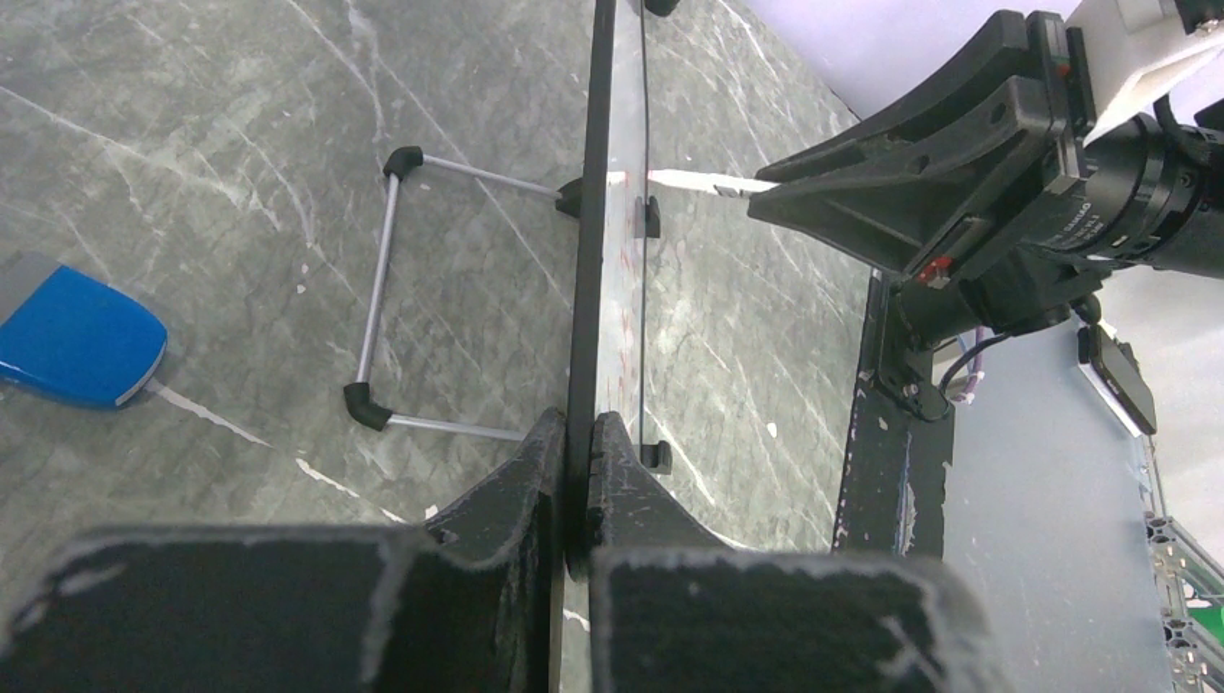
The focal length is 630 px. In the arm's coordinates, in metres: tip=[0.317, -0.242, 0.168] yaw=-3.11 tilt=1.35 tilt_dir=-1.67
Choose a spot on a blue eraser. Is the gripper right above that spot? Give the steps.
Blue eraser: at (82, 338)
Going straight down, the gripper lands at: (400, 519)
Gap right in the picture ≈ -0.127 m
Gap up in the picture ≈ 0.048 m
Picture right, in the arm's axes = (cos(yaw), sin(yaw)) = (cos(-3.11), sin(-3.11)) = (-1.000, -0.032)
Picture up, in the arm's axes = (-sin(yaw), cos(yaw)) = (0.032, -1.000)
Move = gap right × picture right + gap up × picture up = -0.127 × (-1.000, -0.032) + 0.048 × (0.032, -1.000) = (0.129, -0.044) m
Target = tip + move = (0.317, -0.242) + (0.129, -0.044) = (0.446, -0.286) m
Length of the move = √(0.129² + (-0.044)²) = 0.136 m
Lined up (within 0.02 m)? 0.136 ≥ 0.02, so no
